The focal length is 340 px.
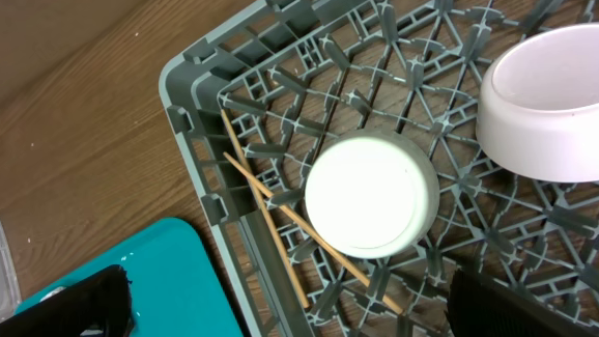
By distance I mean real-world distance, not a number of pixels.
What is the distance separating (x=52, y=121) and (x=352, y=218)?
0.53 m

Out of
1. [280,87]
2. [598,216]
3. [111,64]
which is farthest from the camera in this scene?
[111,64]

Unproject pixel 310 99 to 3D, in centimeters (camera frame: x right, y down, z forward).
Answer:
(1.2, -7.8, 37.7)

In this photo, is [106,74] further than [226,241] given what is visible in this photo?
Yes

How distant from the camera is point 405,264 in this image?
34.5cm

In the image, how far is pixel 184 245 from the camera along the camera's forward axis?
441mm

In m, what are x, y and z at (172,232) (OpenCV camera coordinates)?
(-0.171, 0.086, 0.448)

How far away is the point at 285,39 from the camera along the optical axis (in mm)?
362

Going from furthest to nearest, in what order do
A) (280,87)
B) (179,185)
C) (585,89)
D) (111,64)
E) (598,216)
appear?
(111,64), (179,185), (280,87), (598,216), (585,89)

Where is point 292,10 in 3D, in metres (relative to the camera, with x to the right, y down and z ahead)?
(-0.006, -0.148, 0.311)

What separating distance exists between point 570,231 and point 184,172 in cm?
41.5

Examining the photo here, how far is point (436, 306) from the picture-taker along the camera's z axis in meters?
0.34

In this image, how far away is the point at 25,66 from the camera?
0.50 meters

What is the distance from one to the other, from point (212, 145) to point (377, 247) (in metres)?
0.20

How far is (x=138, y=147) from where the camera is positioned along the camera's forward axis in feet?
1.54

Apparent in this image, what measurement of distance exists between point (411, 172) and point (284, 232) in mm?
173

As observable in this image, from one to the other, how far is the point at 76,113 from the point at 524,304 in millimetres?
600

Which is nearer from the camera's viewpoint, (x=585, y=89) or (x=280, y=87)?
(x=585, y=89)

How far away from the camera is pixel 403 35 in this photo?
0.34 metres

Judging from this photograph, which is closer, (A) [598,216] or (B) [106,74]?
(A) [598,216]

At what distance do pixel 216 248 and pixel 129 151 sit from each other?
0.633 ft

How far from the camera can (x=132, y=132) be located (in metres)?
0.47

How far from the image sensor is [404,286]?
349mm
